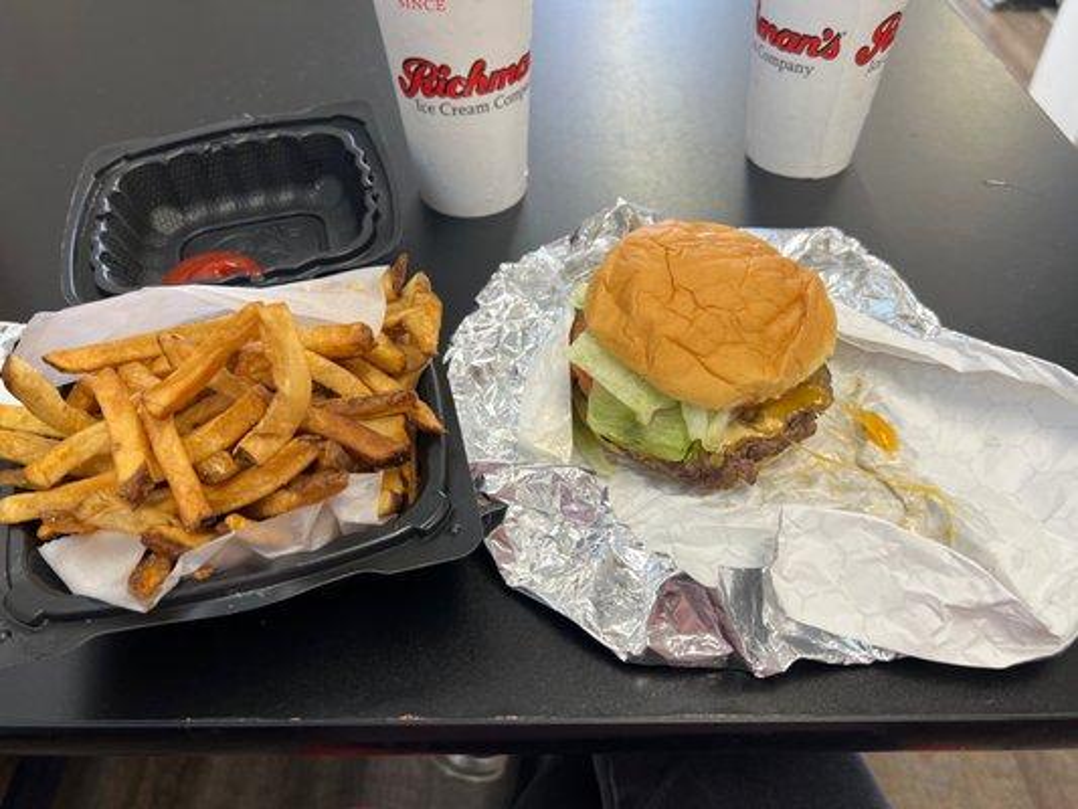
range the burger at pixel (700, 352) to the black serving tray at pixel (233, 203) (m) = 0.250
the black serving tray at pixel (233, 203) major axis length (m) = 0.152
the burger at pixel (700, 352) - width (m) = 0.106
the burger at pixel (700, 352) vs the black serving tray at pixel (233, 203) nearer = burger
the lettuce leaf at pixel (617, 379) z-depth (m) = 0.563
